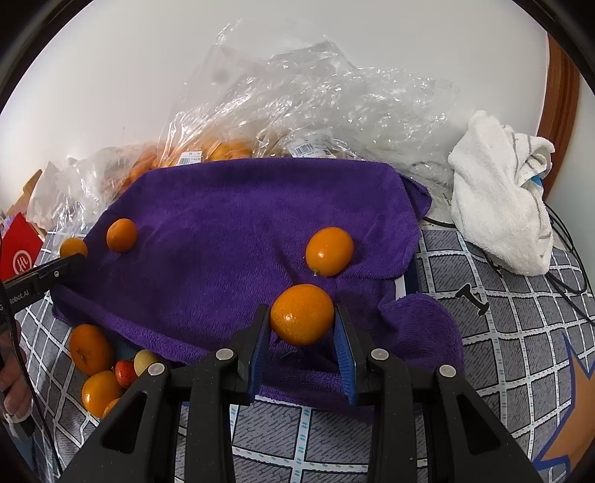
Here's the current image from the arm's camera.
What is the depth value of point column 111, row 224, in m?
About 0.209 meters from the camera.

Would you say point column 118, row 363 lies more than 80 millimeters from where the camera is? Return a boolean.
True

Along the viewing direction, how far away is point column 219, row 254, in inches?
Somewhere near 7.4 inches.

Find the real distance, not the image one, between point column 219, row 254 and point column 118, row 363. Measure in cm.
~12.5 centimeters

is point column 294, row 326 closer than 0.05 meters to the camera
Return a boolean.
False

